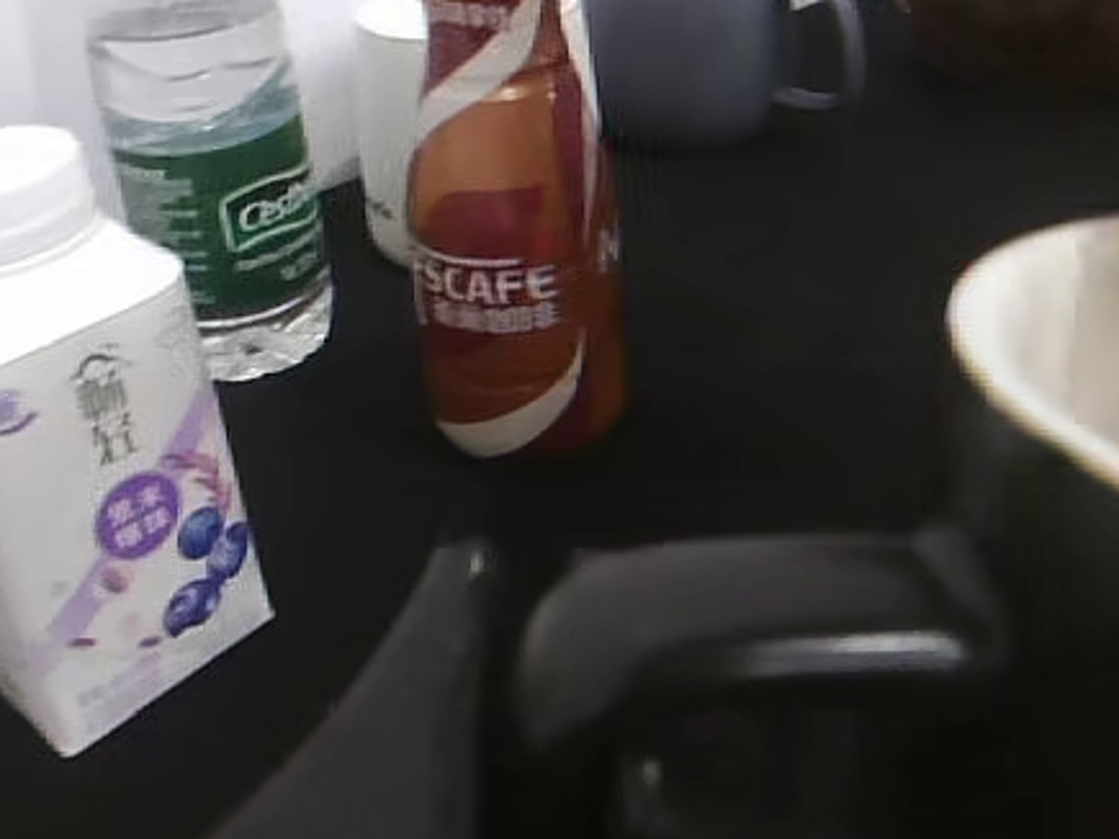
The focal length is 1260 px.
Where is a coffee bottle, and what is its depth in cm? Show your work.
Location: (505, 163)
Edges: (409, 155), (596, 137)
Apparent size = √((596 − 409)² + (155 − 137)²) = 188 px
Physical size ≈ 4.7 cm
Distance = focal length × physical size ÷ apparent size = 1260 × 4.7 ÷ 188 = 31.5 cm
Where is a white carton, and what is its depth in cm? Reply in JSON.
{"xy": [65, 423], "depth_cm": 24.1}
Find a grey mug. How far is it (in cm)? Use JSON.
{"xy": [693, 19], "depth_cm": 50.6}
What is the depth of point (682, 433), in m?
0.346
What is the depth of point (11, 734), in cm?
26.9
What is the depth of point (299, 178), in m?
0.387
